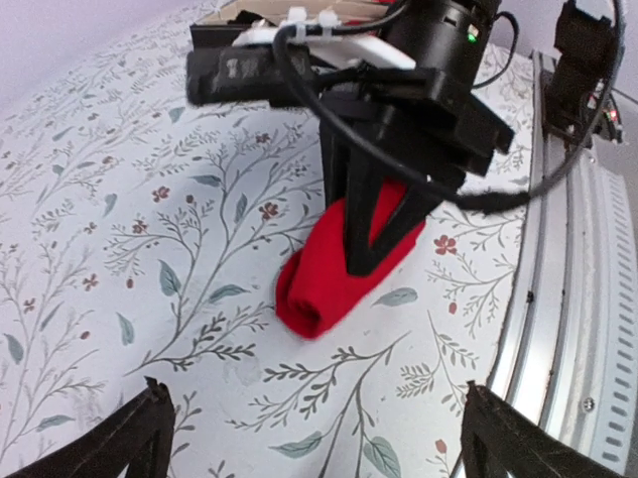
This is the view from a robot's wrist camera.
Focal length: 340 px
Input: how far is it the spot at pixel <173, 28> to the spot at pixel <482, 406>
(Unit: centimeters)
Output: 68.3 cm
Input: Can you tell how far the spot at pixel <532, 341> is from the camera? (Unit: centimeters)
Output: 19.1 cm
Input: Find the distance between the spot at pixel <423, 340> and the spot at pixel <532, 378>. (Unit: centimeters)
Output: 7.9 cm
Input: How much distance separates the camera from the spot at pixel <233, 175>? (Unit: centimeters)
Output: 27.3 cm
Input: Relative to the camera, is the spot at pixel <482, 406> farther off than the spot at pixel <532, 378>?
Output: Nope
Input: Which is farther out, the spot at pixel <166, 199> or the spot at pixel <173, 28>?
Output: The spot at pixel <173, 28>
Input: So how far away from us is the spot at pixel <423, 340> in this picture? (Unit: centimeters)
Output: 19.5 cm
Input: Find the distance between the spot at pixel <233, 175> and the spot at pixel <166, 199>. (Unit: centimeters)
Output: 5.8 cm
